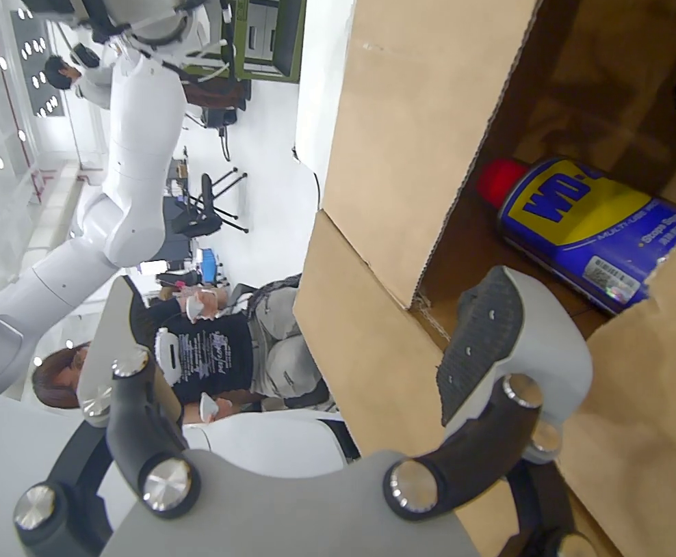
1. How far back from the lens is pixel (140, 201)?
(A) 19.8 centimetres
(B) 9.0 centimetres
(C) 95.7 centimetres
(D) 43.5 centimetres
D
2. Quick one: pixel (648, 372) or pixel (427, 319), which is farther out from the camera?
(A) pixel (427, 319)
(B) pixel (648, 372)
A
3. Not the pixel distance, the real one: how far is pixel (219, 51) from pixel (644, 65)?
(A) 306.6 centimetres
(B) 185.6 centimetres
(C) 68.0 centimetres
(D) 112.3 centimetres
B
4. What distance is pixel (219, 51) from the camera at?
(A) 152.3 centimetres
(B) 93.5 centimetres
A
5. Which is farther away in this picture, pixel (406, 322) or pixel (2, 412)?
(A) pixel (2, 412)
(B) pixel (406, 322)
A
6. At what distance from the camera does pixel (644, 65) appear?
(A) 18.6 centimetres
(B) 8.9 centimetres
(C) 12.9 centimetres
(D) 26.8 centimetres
A
